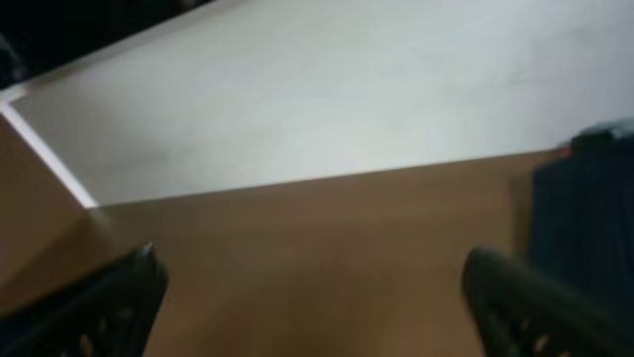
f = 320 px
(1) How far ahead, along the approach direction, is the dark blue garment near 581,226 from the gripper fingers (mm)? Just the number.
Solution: 220
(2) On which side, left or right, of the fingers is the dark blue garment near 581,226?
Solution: right
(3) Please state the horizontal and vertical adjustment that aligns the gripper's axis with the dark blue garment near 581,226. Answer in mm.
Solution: 286 right; 119 down
